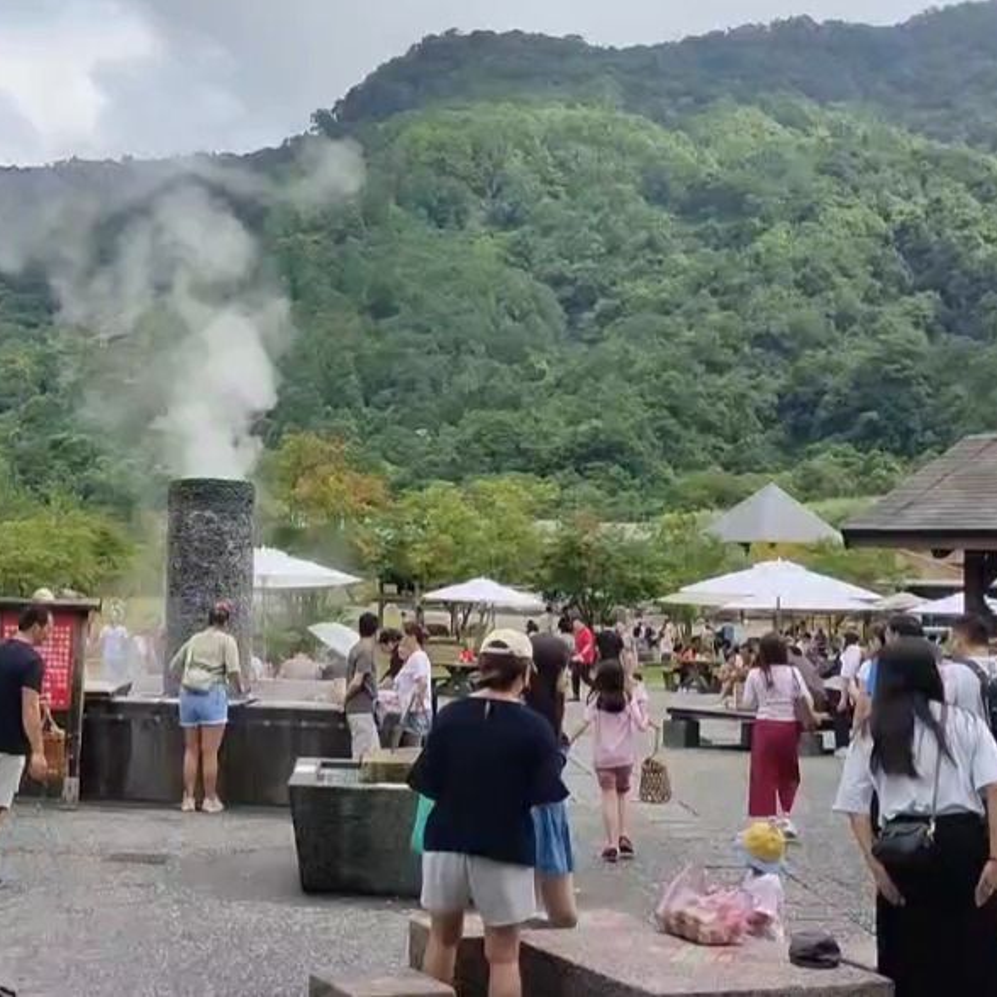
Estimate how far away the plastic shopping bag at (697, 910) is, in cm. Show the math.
Edge pixels: (656, 905), (751, 905)
Physical size ≈ 28.7 cm
Size in the image = 751 - 656 = 95 px
Focal length ≈ 1810 px
Depth = focal length × physical size / size in the image = 1810 × 28.7 / 95 = 546.8 cm
